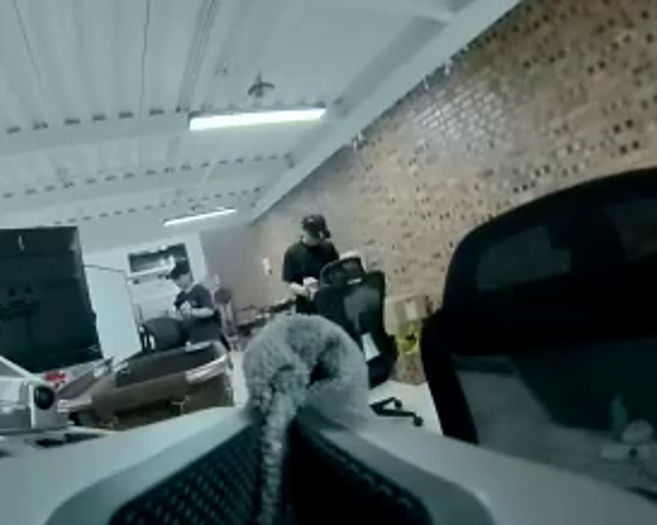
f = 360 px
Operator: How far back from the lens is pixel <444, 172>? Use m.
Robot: Pixel <444, 172> sits 2.81 m from the camera.
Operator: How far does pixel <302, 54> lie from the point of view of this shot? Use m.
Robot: The distance from the camera to pixel <302, 54> is 2.55 m.
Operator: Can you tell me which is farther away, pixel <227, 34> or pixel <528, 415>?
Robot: Between pixel <227, 34> and pixel <528, 415>, the object deeper in the scene is pixel <227, 34>.
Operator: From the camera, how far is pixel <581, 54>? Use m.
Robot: From where the picture was taken, pixel <581, 54> is about 1.73 m away.
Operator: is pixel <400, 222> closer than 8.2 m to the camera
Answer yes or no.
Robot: Yes.
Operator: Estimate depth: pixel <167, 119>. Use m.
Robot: The range from the camera to pixel <167, 119> is 2.80 m.
